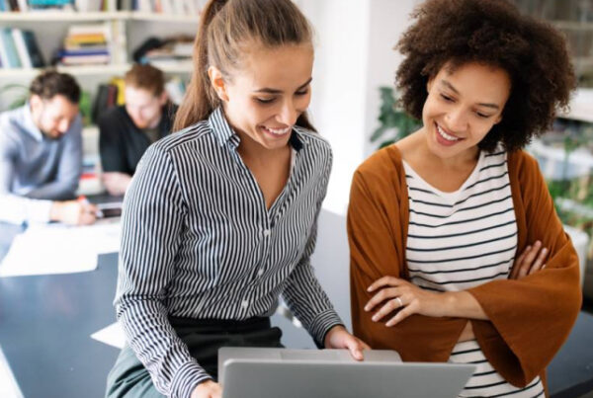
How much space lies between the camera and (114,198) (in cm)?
315

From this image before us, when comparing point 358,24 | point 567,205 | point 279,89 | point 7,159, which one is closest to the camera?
point 279,89

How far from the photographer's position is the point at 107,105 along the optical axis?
14.9 ft

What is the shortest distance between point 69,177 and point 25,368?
6.04 ft

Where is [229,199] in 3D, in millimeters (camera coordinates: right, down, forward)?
(-131, 2, 1277)

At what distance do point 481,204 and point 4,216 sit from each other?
2.04m

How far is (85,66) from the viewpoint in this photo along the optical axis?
434 cm

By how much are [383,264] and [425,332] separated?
18 cm

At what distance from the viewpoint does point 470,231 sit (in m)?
1.52

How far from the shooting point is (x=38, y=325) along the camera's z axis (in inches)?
74.4

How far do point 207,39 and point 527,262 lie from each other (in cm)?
90

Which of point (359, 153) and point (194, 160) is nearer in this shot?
point (194, 160)

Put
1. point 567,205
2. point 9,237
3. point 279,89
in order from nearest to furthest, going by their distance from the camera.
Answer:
point 279,89 < point 9,237 < point 567,205

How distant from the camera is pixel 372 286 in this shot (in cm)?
143

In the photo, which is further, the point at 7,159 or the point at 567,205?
the point at 567,205

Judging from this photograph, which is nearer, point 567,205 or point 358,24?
point 567,205

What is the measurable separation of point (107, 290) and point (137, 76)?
148cm

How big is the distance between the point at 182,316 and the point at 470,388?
0.67 meters

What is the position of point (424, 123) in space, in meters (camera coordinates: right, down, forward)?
(0.30, -0.18, 1.53)

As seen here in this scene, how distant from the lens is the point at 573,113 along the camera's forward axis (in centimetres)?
415

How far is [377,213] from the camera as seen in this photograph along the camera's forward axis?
146 centimetres

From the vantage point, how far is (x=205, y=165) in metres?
1.25

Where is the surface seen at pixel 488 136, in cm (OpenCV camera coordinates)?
(48, -16, 162)
